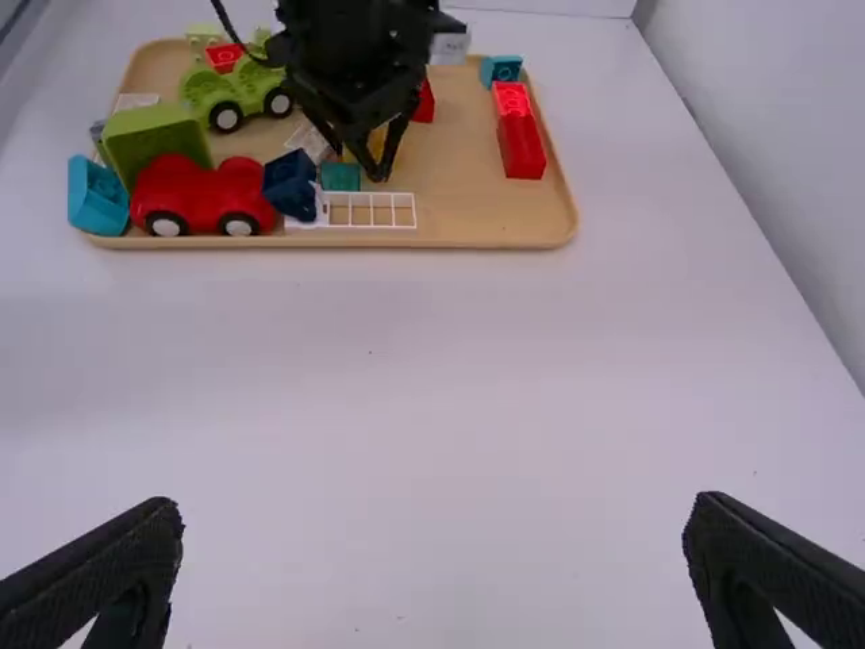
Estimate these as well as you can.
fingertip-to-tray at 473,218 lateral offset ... Right 0.029 m.
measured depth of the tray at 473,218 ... 0.427 m.
